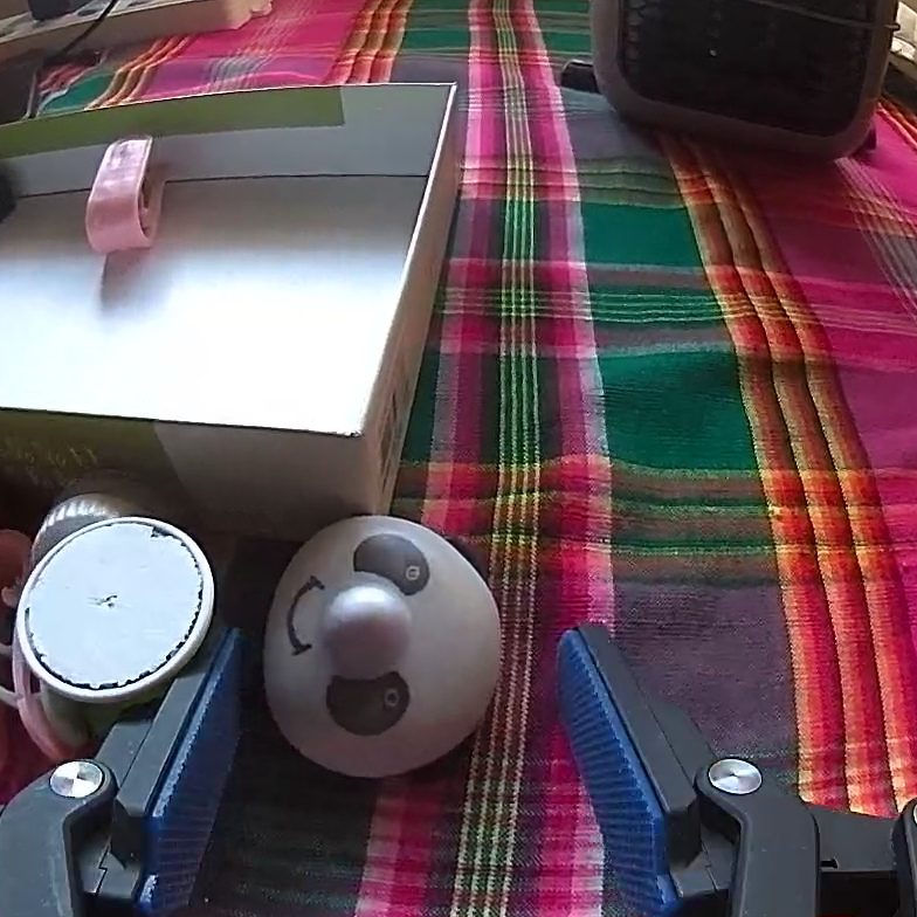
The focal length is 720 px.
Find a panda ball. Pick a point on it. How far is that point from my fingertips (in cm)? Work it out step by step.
Where the fingertips would meet: at (402, 656), depth ~ 12.9 cm
Panda ball: at (386, 625), depth ~ 10.7 cm
Ahead = object depth - fingertip depth = 10.7 - 12.9 = -2.2 cm
Right of the fingertips ~ -0.3 cm
Down from the fingertips ~ -1.1 cm
Distance = sqrt(ahead**2 + right**2 + down**2) = sqrt((-2.2)**2 + (-0.3)**2 + (-1.1)**2) = 2.5 cm
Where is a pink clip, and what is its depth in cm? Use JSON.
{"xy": [125, 202], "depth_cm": 20.4}
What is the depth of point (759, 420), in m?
0.158
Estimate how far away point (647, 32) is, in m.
0.218
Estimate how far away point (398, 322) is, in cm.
13.8
